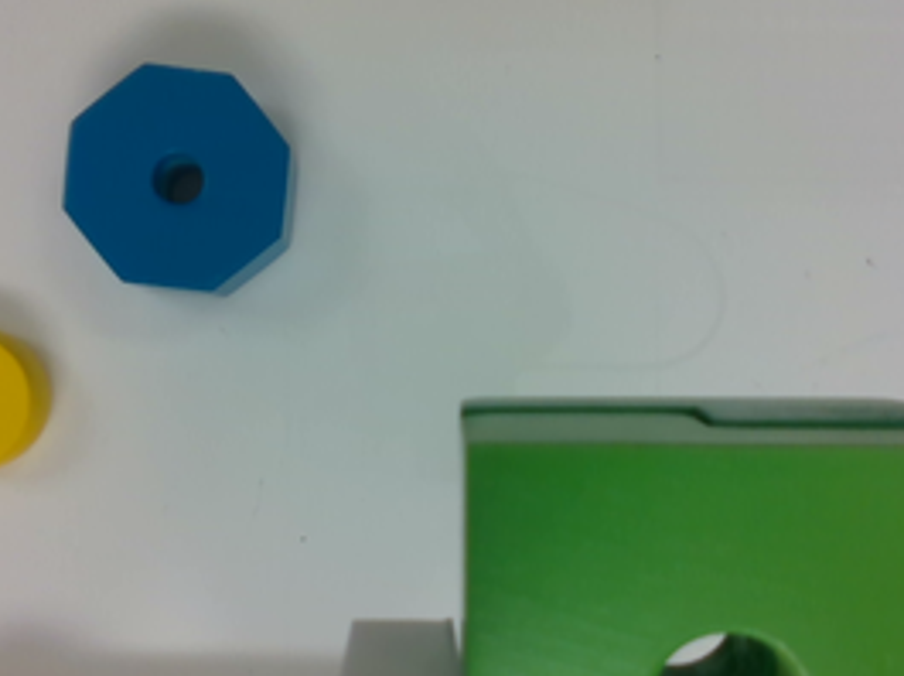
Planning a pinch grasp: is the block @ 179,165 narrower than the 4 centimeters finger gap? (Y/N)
N
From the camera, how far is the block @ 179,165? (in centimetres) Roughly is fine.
About 35 centimeters
